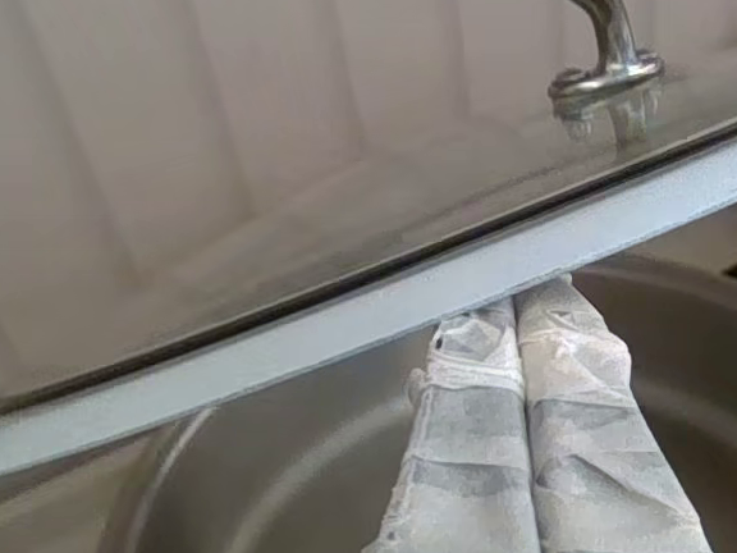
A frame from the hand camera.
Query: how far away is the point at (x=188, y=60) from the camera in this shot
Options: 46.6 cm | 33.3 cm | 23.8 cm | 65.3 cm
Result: 46.6 cm
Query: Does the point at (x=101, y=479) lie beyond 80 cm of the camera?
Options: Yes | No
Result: No
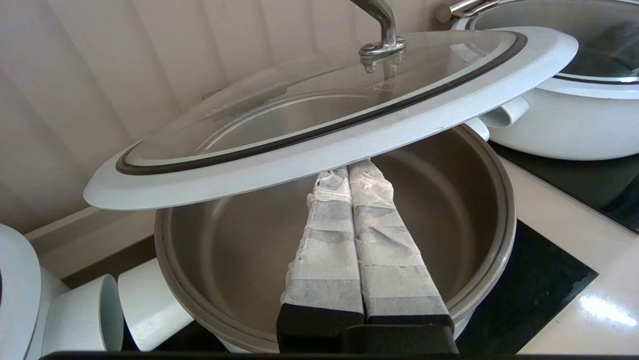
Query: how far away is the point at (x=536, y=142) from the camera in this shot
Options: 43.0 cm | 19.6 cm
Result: 43.0 cm
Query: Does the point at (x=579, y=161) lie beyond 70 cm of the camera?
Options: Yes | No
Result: No
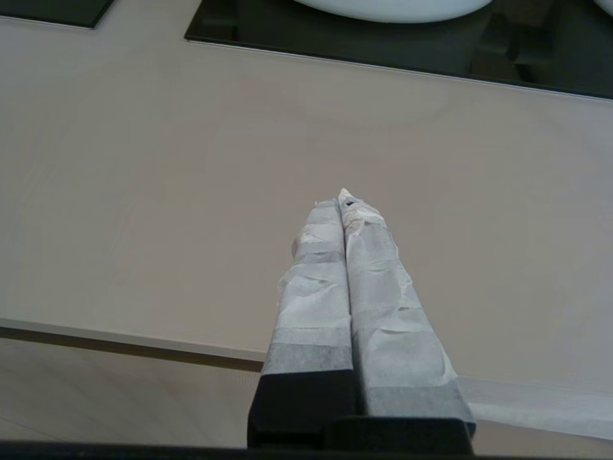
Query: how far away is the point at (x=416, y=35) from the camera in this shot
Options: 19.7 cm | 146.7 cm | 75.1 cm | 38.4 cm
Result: 38.4 cm
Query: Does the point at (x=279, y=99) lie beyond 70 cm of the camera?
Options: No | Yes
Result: No
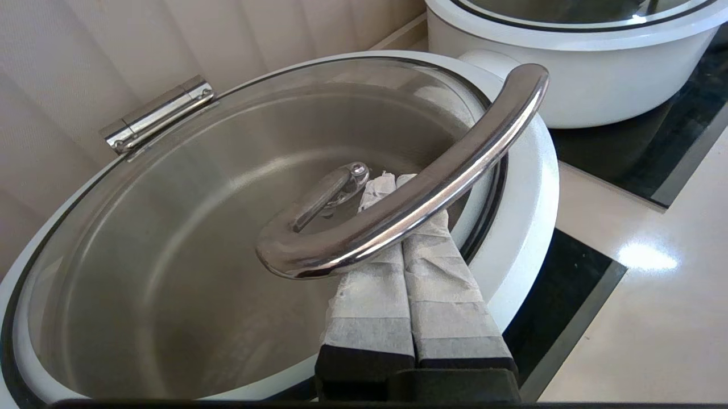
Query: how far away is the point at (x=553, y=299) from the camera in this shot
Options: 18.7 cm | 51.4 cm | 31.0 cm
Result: 31.0 cm
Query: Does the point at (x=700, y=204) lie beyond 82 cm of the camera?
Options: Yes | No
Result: No
